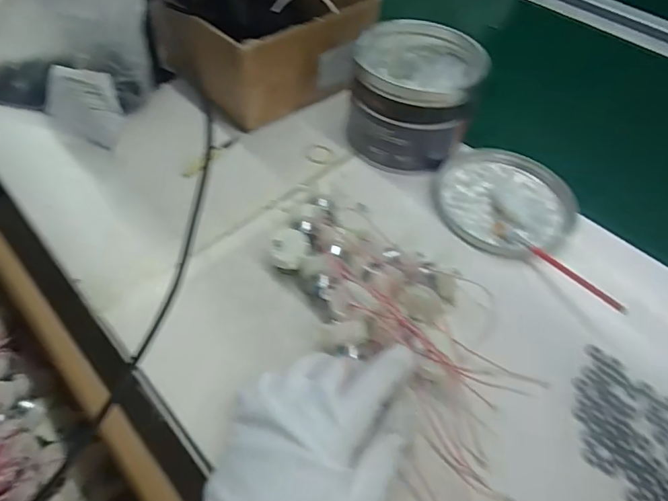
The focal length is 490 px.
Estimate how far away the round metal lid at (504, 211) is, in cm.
48.7
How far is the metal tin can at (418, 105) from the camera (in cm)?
51.1
